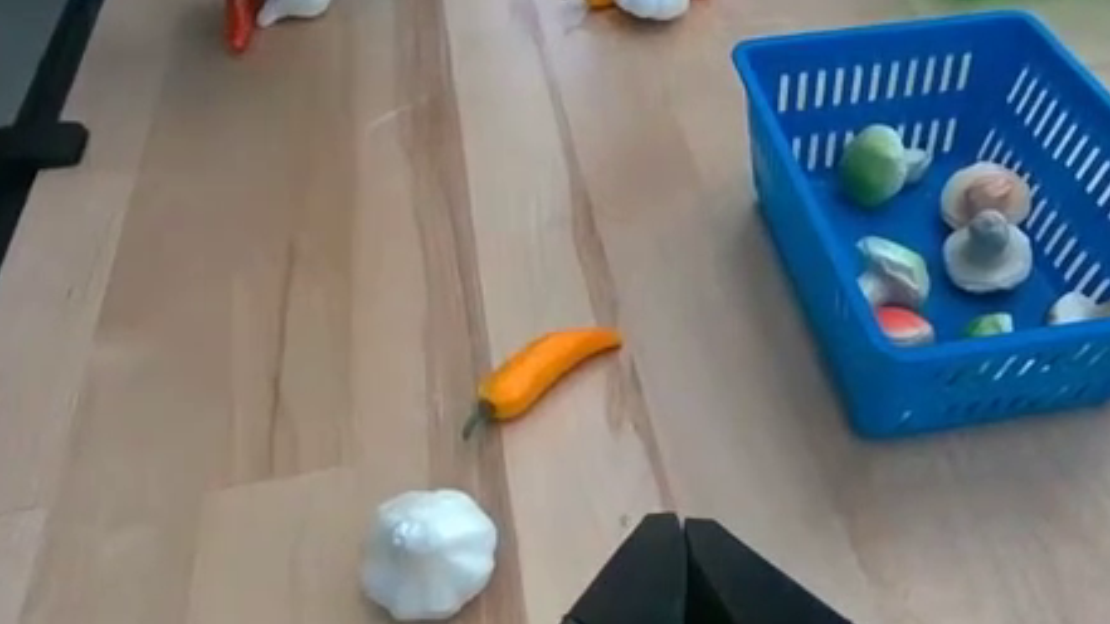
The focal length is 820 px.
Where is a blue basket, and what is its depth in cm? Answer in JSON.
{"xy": [972, 84], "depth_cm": 30.9}
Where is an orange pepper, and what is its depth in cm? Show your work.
Location: (532, 373)
Edges: (469, 417), (600, 327)
Span in the image = sqrt((600 - 469)^2 + (417 - 327)^2) = 159 px
Actual span: about 5.2 cm
Distance from the camera = focal length * actual span / span in the image = 820 * 5.2 / 159 = 26.8 cm
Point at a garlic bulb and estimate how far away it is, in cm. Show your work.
Location: (431, 554)
Edges: (430, 491), (430, 617)
Span in the image = 617 - 491 = 126 px
Actual span: about 3.3 cm
Distance from the camera = focal length * actual span / span in the image = 820 * 3.3 / 126 = 21.5 cm
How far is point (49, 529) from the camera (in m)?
0.244
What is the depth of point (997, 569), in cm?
22.7
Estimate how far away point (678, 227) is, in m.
0.317
